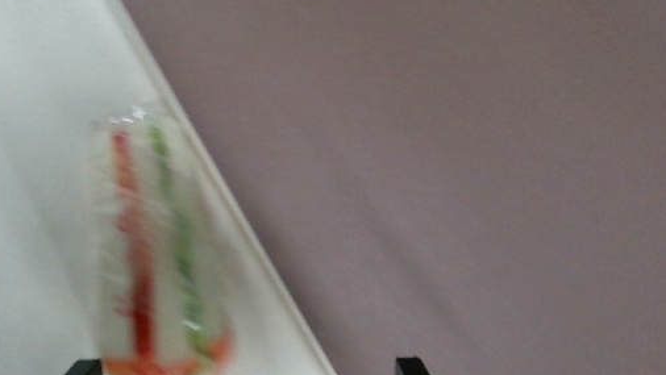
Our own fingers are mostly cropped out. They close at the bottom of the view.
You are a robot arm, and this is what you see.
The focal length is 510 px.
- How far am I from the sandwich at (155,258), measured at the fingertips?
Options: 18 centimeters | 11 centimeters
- 11 centimeters
